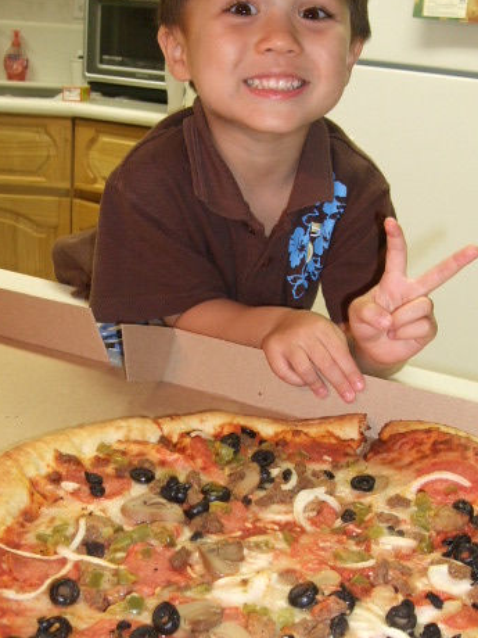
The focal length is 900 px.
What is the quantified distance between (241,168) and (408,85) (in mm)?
1080

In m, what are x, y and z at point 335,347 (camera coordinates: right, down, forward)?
(0.14, 0.04, 1.32)

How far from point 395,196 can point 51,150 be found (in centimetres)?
169

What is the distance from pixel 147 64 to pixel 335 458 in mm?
2857

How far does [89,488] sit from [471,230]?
1.72 metres

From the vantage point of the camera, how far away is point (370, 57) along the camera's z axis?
2623mm

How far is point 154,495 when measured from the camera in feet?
3.90

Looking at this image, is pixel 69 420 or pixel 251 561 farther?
pixel 69 420

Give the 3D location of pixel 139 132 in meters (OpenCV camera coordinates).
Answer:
(-0.39, -0.74, 3.58)

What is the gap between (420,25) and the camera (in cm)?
255

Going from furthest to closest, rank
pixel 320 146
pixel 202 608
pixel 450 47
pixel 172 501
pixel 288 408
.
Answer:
1. pixel 450 47
2. pixel 320 146
3. pixel 288 408
4. pixel 172 501
5. pixel 202 608

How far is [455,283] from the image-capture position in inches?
104

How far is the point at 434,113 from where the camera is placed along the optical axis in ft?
8.32

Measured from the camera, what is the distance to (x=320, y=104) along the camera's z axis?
1.51 m

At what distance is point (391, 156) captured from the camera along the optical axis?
2618mm

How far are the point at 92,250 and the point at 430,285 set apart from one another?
804 mm

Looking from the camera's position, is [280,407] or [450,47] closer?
[280,407]

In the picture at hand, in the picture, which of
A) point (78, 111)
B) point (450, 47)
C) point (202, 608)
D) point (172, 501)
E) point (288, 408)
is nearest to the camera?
point (202, 608)

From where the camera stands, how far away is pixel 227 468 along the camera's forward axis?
127 cm

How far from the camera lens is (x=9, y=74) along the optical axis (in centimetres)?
434

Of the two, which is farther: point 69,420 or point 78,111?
point 78,111

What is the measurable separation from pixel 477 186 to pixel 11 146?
2.03 meters

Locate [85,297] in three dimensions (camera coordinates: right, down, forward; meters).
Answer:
(-0.28, -0.04, 1.63)
